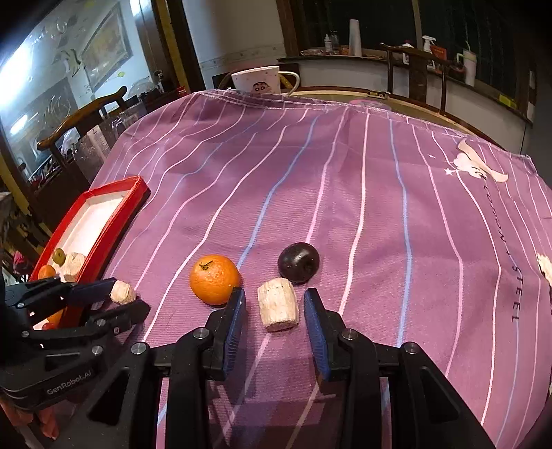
Query: Nearer to camera: the surface at <338, 171>, or the surface at <393, 308>?
Result: The surface at <393, 308>.
Query: Looking at this photo, is the surface at <395, 297> or the surface at <327, 331> farther from where the picture was taken?
Result: The surface at <395, 297>.
Query: Point to a dark plum. If it isn't there, say "None".
Result: <298, 261>
Query: Give me the range from the camera to the mug. If it isn't there, say "None".
Result: 13 in.
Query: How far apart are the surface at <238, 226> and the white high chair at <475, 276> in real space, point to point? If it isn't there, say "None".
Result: None
